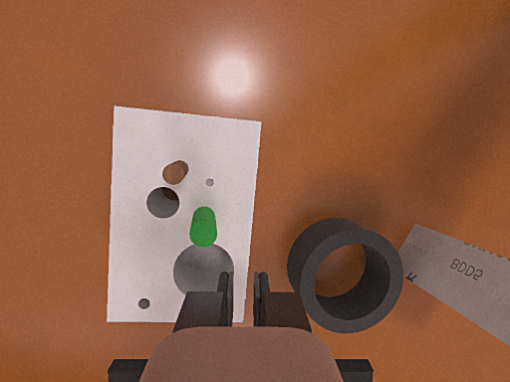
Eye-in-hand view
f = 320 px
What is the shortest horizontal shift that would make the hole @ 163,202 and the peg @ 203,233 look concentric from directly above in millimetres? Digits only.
32
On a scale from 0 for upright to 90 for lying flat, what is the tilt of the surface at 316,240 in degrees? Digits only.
1
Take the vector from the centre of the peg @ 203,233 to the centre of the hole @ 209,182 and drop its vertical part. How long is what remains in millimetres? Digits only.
27
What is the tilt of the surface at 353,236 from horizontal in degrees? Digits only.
0
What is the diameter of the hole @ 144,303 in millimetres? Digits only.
9
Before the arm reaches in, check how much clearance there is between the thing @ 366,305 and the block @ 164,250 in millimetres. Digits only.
54
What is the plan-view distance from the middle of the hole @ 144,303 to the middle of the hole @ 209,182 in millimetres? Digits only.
105
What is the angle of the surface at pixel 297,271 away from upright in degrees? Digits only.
1
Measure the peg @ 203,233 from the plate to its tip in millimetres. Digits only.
46
